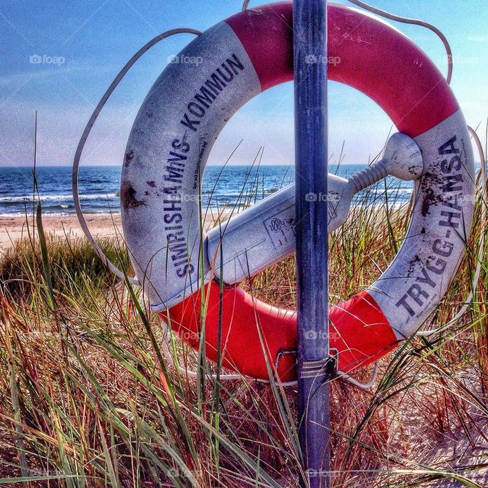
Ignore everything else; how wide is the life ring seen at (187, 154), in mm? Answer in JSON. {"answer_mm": 729}
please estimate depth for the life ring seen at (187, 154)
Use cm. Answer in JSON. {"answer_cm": 126.6}
